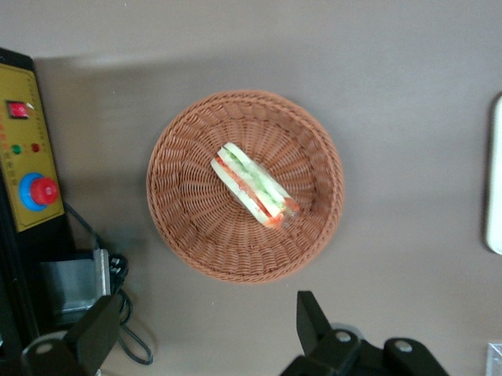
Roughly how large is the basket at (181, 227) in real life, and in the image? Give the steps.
Physical size ≈ 29.4 cm
Opposite edges: (147, 187), (343, 187)
Apparent size = 343 − 147 = 196 px
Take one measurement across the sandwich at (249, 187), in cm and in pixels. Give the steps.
Physical size ≈ 5.3 cm
Opposite edges: (238, 199), (266, 172)
Apparent size = √((266 − 238)² + (199 − 172)²) = 39 px
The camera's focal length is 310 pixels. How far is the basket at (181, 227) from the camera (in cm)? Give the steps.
Distance = focal length × physical size ÷ apparent size = 310 × 29.4 ÷ 196 = 46.5 cm
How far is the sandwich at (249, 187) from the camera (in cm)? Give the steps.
Distance = focal length × physical size ÷ apparent size = 310 × 5.3 ÷ 39 = 42.1 cm
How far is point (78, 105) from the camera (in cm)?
49.6
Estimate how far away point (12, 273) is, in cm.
42.3
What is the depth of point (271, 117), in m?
0.456
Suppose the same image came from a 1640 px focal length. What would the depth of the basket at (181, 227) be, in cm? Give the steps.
Distance = focal length × physical size ÷ apparent size = 1640 × 29.4 ÷ 196 = 246.0 cm
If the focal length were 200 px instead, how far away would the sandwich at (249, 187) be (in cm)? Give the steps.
Distance = focal length × physical size ÷ apparent size = 200 × 5.3 ÷ 39 = 27.2 cm
